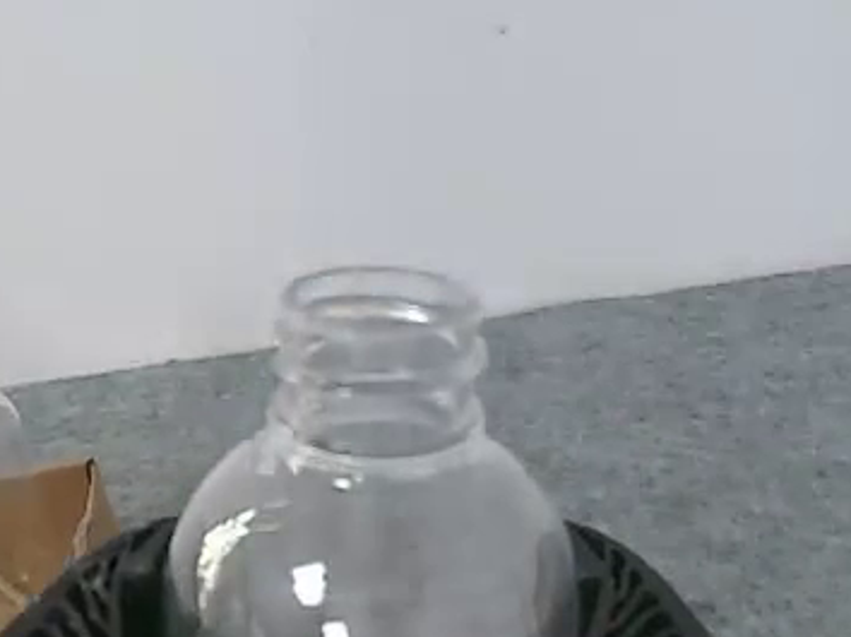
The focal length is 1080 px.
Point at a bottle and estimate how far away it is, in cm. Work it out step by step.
Position in the image: (373, 563)
Opposite edges: (169, 585), (573, 585)
Apparent size = 573 - 169 = 404 px
Real size ≈ 4.2 cm
Distance = focal length * real size / apparent size = 1080 * 4.2 / 404 = 11.2 cm
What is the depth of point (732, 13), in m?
0.438
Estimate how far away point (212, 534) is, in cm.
11.3
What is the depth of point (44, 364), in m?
0.506
